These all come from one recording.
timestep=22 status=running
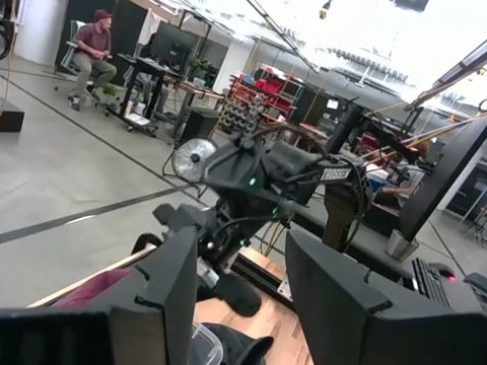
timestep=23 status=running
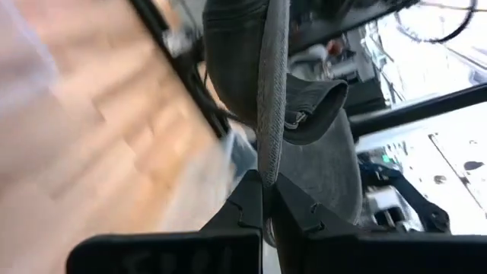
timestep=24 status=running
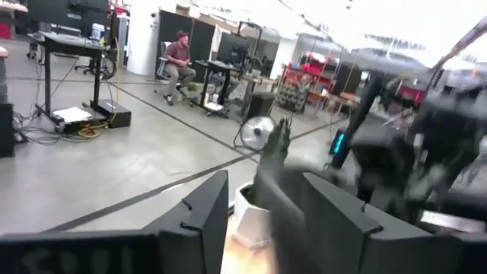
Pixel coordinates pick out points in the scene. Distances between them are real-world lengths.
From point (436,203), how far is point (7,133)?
2.83 meters
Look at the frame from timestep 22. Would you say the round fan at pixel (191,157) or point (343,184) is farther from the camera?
the round fan at pixel (191,157)
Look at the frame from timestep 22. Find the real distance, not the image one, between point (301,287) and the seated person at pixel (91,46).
5.42 meters
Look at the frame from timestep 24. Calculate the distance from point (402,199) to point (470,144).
0.11 meters
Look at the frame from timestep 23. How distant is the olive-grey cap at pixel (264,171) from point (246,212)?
0.03 meters
